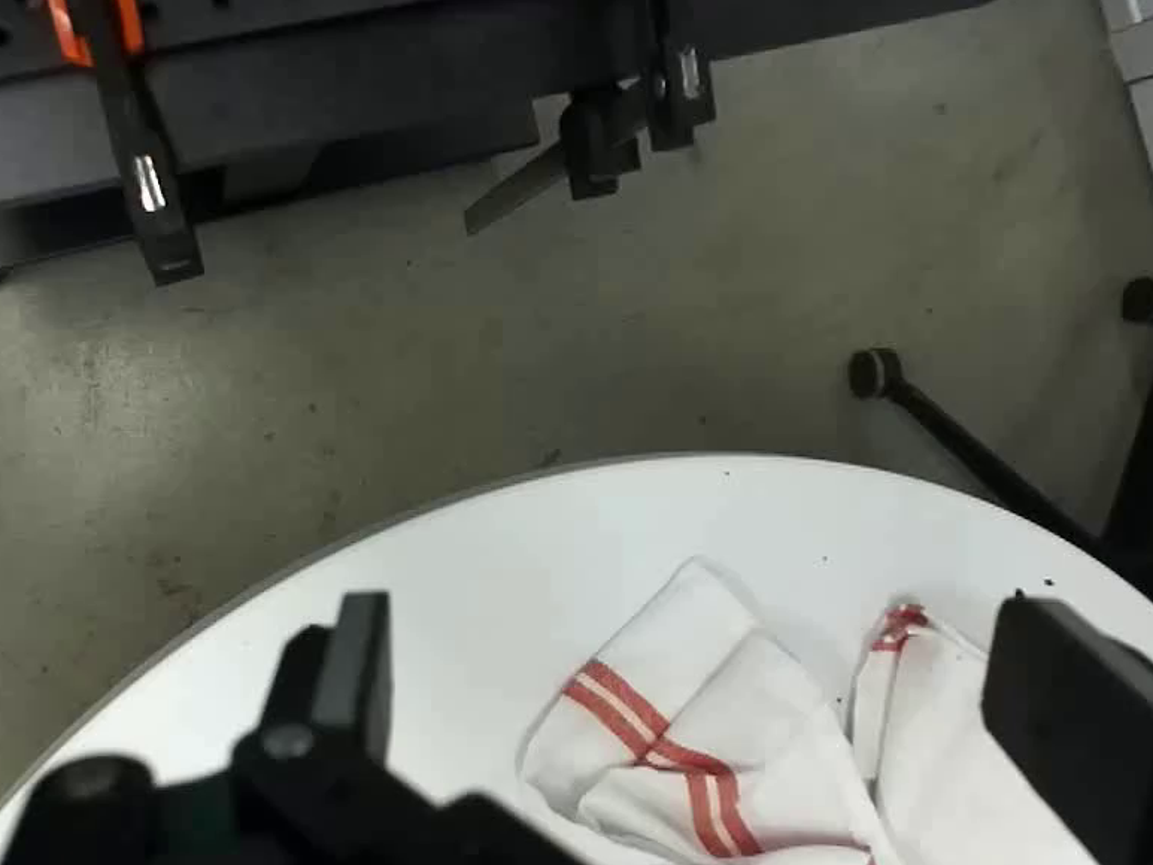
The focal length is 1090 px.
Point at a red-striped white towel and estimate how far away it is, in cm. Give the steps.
Location: (688, 749)
Edges: (654, 852), (818, 690)
Size in pixels = √((818 − 654)² + (852 − 690)²) = 231 px
True size ≈ 10.8 cm
Depth = focal length × true size ÷ size in pixels = 1090 × 10.8 ÷ 231 = 51.0 cm
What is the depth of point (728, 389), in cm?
134.6
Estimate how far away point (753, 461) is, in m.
0.54
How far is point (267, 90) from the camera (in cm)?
42.4
